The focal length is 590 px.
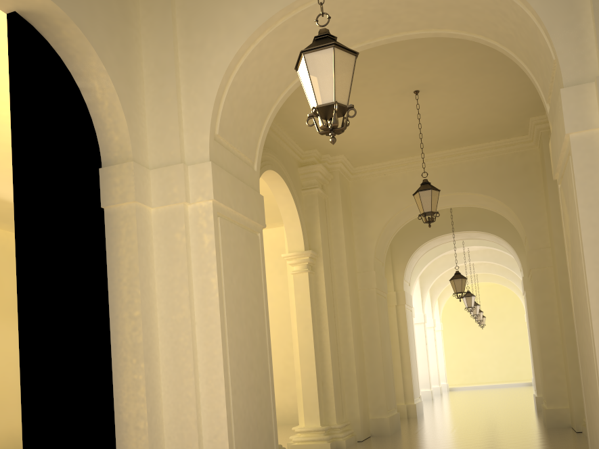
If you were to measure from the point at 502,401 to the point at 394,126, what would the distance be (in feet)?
44.6

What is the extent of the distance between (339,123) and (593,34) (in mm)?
7062

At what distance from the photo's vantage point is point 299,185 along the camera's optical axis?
1351 cm

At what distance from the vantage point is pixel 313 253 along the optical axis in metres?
12.9

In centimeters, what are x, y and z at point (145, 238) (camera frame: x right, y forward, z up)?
(-166, 650, -16)

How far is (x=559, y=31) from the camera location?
5.75m

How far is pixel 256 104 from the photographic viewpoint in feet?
25.2

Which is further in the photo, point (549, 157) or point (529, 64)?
point (549, 157)

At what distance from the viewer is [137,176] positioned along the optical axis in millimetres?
6524

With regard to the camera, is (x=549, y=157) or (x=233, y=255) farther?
(x=549, y=157)

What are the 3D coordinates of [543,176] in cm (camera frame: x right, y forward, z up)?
(545, 1351, 105)

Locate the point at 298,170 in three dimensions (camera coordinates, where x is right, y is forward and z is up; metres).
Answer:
(-0.03, 13.59, 1.19)

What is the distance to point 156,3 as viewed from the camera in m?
7.24

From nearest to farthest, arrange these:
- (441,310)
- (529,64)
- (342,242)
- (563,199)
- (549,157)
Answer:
(563,199) < (529,64) < (549,157) < (342,242) < (441,310)

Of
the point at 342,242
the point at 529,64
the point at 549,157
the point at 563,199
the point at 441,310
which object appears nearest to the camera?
the point at 563,199

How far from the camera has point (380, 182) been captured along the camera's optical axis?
14965mm

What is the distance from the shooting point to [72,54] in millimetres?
6354

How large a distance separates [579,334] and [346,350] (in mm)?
7744

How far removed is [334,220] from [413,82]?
160 inches

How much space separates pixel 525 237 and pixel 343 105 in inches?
419

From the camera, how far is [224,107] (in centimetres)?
705

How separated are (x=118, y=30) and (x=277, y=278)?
1400 cm

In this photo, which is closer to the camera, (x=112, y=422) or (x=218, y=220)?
(x=112, y=422)
